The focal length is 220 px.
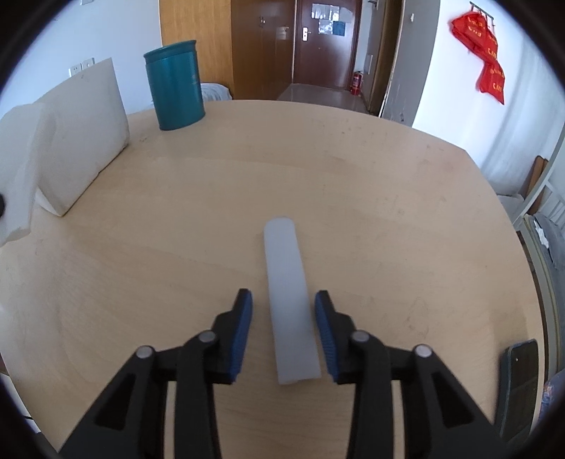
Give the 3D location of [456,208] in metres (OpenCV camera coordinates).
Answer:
(0.202, -0.037, 0.191)

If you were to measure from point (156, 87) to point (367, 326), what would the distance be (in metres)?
0.390

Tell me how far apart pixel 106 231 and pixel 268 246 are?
6.45 inches

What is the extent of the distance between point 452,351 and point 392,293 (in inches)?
2.72

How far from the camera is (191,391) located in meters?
0.049

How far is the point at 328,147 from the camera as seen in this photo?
24.4 centimetres

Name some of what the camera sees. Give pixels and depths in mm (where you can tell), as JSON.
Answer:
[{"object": "round wooden desk", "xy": [388, 198], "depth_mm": 191}, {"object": "dark phone", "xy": [519, 385]}, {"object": "white strip", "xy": [290, 304], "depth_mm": 126}, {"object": "teal canister", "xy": [175, 87], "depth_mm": 234}]

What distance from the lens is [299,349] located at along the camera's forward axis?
10.9 cm

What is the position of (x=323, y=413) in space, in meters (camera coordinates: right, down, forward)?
(0.022, 0.095, 0.089)

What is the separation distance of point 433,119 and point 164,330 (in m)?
1.643

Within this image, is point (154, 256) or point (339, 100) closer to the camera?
point (154, 256)

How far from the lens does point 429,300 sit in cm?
12.9

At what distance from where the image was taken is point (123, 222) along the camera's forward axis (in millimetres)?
166

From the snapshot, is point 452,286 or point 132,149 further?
point 132,149

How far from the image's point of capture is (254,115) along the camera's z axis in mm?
303

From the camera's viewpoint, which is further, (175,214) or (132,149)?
(132,149)

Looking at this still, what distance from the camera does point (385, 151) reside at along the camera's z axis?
0.248 metres

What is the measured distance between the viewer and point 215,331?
0.264 feet
